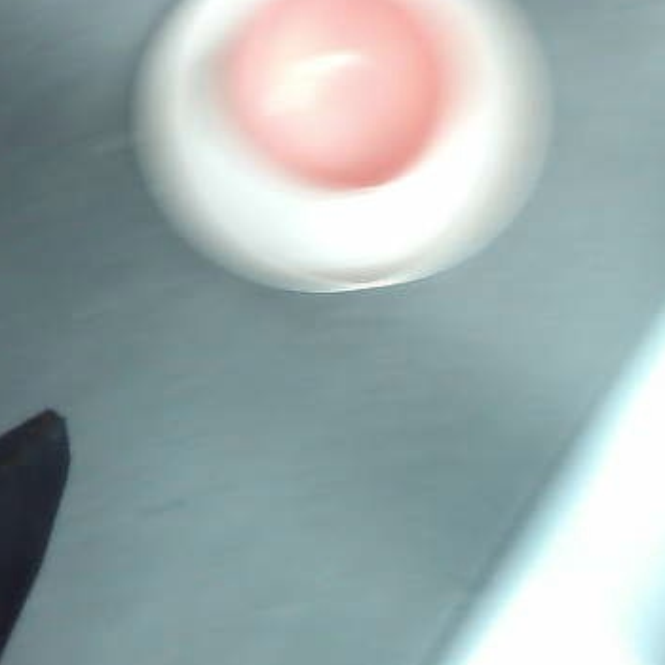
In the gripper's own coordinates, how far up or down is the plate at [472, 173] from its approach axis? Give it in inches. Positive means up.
-2.7
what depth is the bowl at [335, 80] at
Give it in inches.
19.0
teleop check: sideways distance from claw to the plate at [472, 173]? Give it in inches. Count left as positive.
-1.7
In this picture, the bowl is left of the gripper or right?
left
